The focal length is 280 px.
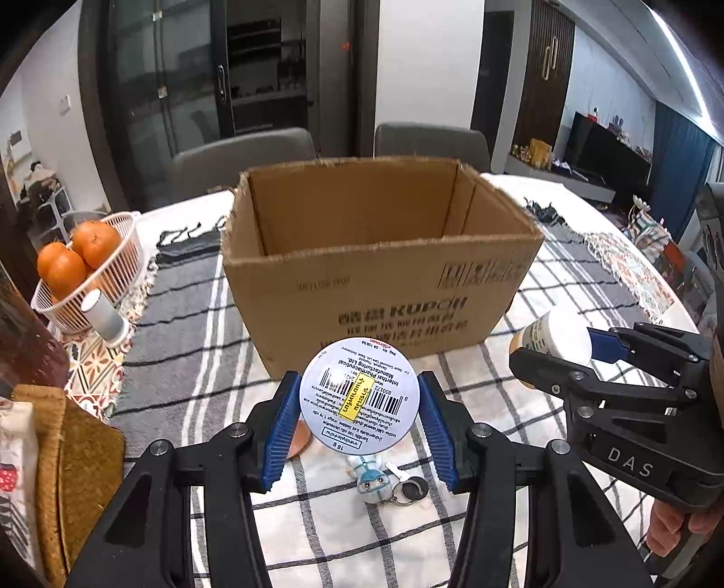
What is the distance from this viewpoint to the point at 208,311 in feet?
1.017

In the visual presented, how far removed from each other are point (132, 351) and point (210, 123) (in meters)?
1.394

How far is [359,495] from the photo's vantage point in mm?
188

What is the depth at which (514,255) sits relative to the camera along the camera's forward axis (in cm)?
18.0

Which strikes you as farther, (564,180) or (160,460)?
(564,180)

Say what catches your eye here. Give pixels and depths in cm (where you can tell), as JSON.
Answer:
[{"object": "woven mat", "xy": [68, 475]}, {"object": "round flat tin", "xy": [360, 400], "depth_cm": 10.4}, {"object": "white cylinder", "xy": [107, 319]}, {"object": "open cardboard box", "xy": [385, 281], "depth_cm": 17.5}, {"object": "small figure keychain", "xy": [376, 482], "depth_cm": 17.6}]

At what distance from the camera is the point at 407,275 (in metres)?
0.175

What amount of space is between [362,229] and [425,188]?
87mm

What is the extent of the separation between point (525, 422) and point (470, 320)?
0.122m

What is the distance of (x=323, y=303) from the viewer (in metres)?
0.180

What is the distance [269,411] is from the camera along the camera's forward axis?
0.287 feet

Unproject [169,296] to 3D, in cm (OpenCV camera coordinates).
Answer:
(-26.6, -1.6, 32.5)

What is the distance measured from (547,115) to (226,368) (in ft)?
10.880

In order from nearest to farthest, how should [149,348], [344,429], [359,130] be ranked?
1. [344,429]
2. [149,348]
3. [359,130]

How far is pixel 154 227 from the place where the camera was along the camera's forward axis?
459 millimetres

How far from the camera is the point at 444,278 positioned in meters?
0.185

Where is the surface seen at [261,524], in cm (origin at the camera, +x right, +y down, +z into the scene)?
(-7.8, 17.5, 16.4)

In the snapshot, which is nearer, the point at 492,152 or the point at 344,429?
the point at 344,429
